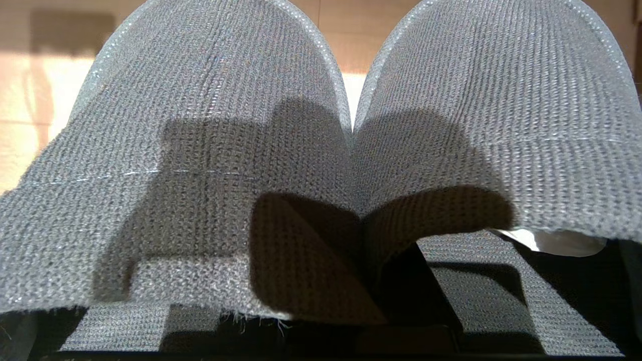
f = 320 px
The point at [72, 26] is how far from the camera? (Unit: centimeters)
55.3 cm
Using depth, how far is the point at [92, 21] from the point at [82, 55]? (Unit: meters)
0.061 m
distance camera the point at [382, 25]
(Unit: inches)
21.6 in
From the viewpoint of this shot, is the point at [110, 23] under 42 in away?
yes
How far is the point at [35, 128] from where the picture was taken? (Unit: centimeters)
55.7 cm
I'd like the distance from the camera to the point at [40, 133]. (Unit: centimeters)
55.7 cm
